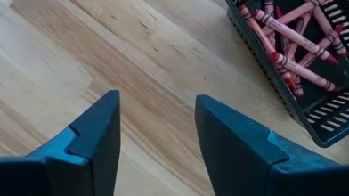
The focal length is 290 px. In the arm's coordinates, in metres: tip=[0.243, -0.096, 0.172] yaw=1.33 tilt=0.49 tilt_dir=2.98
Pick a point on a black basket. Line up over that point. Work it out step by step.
Black basket: at (319, 41)
Going straight down, the gripper lands at: (155, 97)
Gap right in the image ≈ 0.166 m
Gap up in the image ≈ 0.056 m
Image right, in the arm's axes = (cos(yaw), sin(yaw)) = (cos(1.33), sin(1.33)) = (0.238, 0.971)
Image up, in the arm's axes = (-sin(yaw), cos(yaw)) = (-0.971, 0.238)
Move = gap right × image right + gap up × image up = 0.166 × (0.238, 0.971) + 0.056 × (-0.971, 0.238) = (-0.015, 0.175) m
New position = tip + move = (0.243, -0.096) + (-0.015, 0.175) = (0.228, 0.079) m
Length of the move = √((-0.015)² + 0.175²) = 0.176 m
Lined up before moving (within 0.02 m)? 0.176 ≥ 0.02, so no
